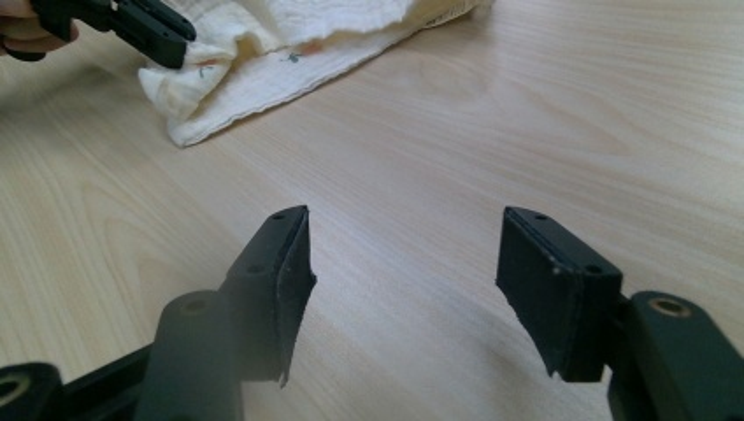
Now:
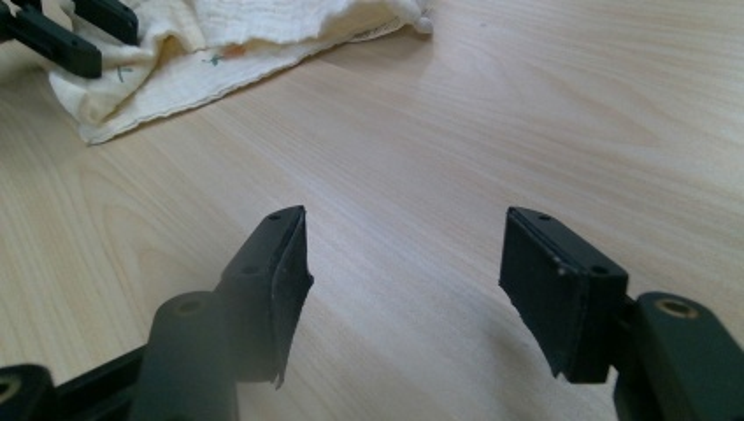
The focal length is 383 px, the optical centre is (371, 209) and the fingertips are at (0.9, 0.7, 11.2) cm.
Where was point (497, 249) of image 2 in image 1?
[479, 254]
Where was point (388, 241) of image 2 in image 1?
[375, 248]
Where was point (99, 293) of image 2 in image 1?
[100, 303]
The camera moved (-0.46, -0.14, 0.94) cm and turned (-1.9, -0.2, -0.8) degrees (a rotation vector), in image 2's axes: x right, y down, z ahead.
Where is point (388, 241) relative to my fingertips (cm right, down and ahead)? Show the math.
Same point in image 1: (375, 248)
Lens distortion: small
Corrected for the turn = (375, 248) rotated by (1.9, 0.2, 0.8) degrees = (376, 235)
Parallax in x = 376 - 388 = -12 px
Pixels from centre = 376 - 371 = 5 px
Depth = (focal length * move right - pixels from centre * move ahead) / parallax = (383 * (-0.46) - 5 * 0.94) / (-12) = (-176.18 - 4.7) / (-12) = -180.88 / (-12) = 15.1 cm
Right of the camera = (x - centre x) * depth / focal length = (388 - 371) * 15.1 / 383 = 0.7 cm
Down from the camera = (y - centre y) * depth / focal length = (241 - 209) * 15.1 / 383 = 1.3 cm
From the fingertips = (right, down, depth) - fingertips = (0.7, 1.3, 15.1) - (0.9, 0.7, 11.2) = (-0.2, 0.6, 3.9) cm
Is that point where the fingertips would close? no
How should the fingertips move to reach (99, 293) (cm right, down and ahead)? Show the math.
Same point in image 1: (100, 303)
Lens distortion: small
Corrected for the turn = (100, 303) rotated by (1.9, 0.2, 0.8) degrees = (103, 286)
Parallax in y = 286 - 293 = -7 px, too small to triangulate
Estimated depth ≈ 16.1 cm
Right of the camera ≈ -11.6 cm
Down from the camera ≈ 3.6 cm
From the fingertips = (right, down, depth) - fingertips = (-11.6, 3.6, 16.1) - (0.9, 0.7, 11.2) = (-12.5, 2.9, 4.9) cm
Is that point where the fingertips would close? no
